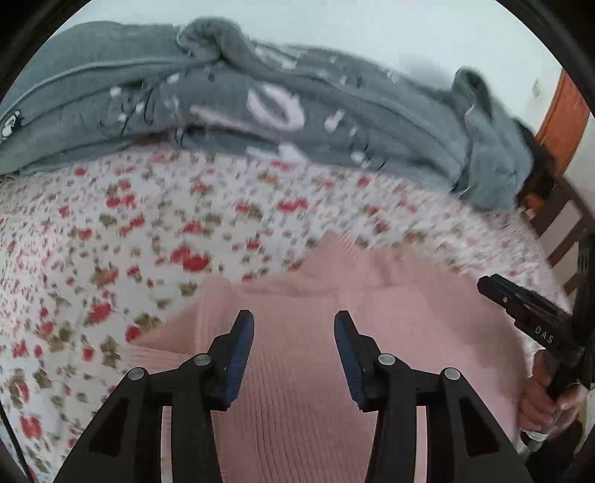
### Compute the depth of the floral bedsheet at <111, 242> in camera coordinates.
Along the camera's viewing axis, the floral bedsheet at <111, 242> is 7.2 inches out.

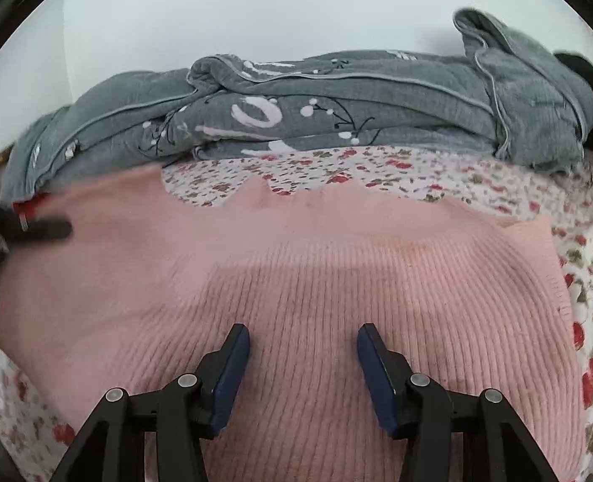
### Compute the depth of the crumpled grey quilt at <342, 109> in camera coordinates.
Along the camera's viewing axis, the crumpled grey quilt at <342, 109> is 15.9 inches out.

